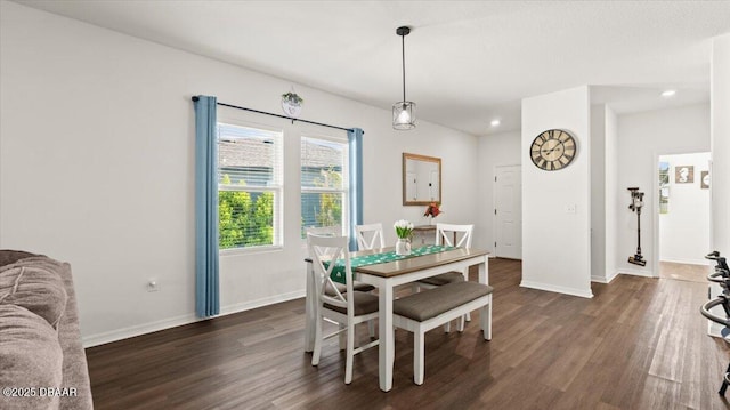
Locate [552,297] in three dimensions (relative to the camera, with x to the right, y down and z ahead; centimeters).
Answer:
(236, 116, 452)

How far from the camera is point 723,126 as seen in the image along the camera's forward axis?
310 centimetres

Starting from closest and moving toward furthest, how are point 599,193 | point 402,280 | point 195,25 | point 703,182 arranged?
point 402,280 < point 195,25 < point 599,193 < point 703,182

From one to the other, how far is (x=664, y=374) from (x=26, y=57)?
5.20 meters

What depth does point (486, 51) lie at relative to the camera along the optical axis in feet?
11.5

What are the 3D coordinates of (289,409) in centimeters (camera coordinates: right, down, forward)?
(-44, 120, 211)

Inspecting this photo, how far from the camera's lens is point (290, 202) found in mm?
4379

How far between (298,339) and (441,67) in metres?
3.15

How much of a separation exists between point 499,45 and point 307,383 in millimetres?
3281

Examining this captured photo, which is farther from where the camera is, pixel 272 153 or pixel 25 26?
pixel 272 153

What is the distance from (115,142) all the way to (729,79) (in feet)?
17.4

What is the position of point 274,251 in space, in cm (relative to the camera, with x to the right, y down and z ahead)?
(-107, 55, 425)

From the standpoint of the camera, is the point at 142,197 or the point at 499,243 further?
the point at 499,243

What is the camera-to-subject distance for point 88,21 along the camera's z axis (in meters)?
2.96

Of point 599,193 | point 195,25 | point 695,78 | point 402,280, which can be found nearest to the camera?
point 402,280

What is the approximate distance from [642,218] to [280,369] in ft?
20.1

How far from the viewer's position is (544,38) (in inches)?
127

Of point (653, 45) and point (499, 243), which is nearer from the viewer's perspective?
point (653, 45)

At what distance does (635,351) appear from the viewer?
2914 millimetres

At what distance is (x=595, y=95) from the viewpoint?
4926mm

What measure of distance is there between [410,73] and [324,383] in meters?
3.30

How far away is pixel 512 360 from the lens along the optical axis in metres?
2.76

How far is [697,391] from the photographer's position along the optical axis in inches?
90.9
